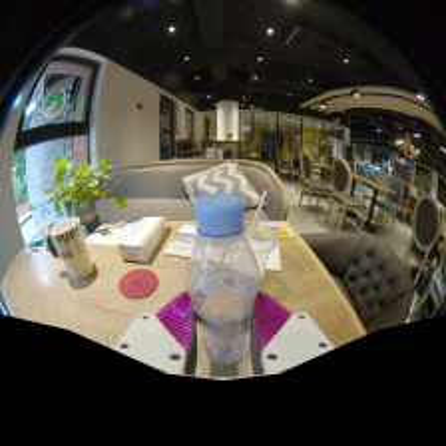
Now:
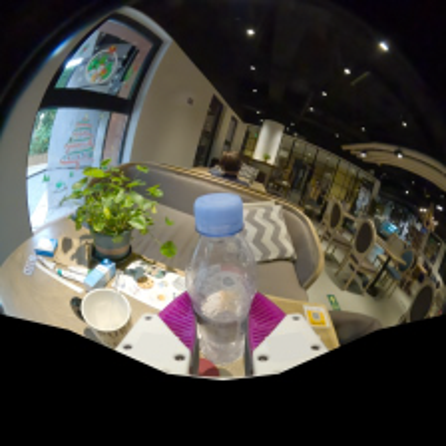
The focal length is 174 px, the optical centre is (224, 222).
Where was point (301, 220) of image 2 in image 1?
[261, 170]
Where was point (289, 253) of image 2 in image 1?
[255, 201]
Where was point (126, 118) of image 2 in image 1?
[86, 137]
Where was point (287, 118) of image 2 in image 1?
[238, 94]
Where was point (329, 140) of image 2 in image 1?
[286, 102]
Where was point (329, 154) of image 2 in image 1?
[290, 116]
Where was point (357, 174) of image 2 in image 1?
[323, 126]
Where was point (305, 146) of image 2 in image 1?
[265, 115]
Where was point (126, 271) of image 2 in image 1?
[95, 232]
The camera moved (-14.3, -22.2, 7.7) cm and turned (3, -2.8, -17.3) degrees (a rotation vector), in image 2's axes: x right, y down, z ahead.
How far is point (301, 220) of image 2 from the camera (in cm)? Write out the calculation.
Same point in image 1: (261, 170)
Lens distortion: too large to triangulate
Depth by eye ≈ 127.1 cm
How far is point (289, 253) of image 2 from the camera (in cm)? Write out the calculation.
Same point in image 1: (255, 201)
Lens distortion: too large to triangulate
Depth by eye ≈ 114.1 cm
